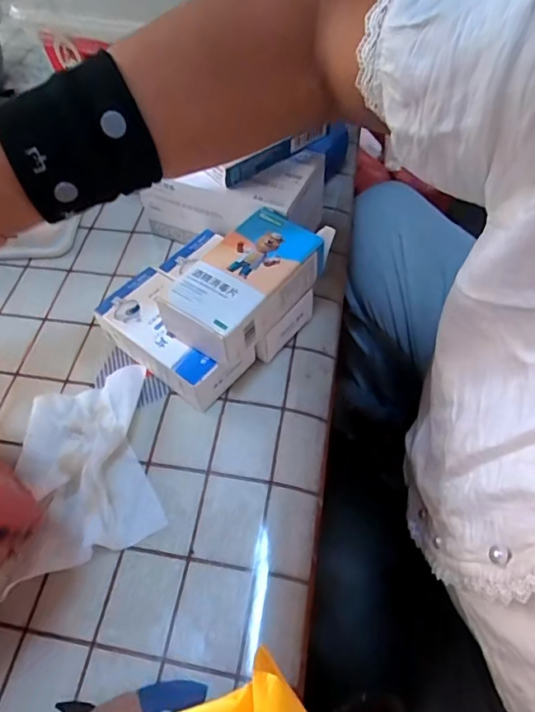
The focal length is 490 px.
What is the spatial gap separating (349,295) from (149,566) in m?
0.395

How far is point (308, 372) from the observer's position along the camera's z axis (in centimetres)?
34.6

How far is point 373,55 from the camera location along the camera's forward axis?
214mm

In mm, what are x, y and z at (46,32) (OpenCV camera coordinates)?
(-209, -306, 463)

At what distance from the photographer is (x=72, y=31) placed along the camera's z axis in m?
0.454

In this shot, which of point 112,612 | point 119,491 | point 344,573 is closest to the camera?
point 112,612

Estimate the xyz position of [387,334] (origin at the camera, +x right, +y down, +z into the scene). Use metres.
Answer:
(0.139, -0.025, 0.569)

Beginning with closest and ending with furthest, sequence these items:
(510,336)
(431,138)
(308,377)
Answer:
1. (431,138)
2. (510,336)
3. (308,377)

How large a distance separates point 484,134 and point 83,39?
420 millimetres

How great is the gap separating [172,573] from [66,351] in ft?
0.613

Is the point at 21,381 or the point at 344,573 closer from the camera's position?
the point at 21,381

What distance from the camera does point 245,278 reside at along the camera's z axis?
11.86 inches

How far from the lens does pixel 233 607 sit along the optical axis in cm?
26.9

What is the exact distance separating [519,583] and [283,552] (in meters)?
0.124

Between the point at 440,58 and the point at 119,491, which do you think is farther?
the point at 119,491

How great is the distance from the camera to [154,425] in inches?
12.91

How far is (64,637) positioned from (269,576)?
11.6cm

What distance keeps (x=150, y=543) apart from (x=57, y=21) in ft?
1.524

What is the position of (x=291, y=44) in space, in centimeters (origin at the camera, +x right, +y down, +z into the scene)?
(1.1, -14.3, 22.4)

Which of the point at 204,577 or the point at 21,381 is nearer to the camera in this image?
the point at 204,577

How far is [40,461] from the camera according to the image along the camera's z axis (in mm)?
311

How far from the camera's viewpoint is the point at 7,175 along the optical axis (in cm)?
23.0

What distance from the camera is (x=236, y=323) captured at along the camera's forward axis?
28.2cm
